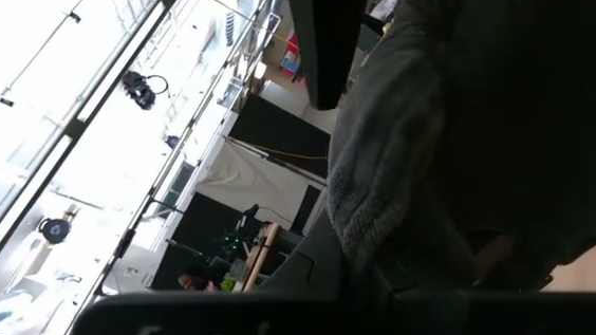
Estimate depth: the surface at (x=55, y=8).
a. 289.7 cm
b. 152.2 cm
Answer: a
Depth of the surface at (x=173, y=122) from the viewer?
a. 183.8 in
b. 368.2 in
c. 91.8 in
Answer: a
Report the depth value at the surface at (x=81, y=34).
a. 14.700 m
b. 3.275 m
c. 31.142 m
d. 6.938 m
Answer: b
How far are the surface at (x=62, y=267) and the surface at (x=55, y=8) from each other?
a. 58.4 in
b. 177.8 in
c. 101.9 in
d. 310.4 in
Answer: c
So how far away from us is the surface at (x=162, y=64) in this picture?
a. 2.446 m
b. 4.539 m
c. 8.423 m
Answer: b
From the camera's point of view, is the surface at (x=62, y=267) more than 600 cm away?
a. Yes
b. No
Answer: b
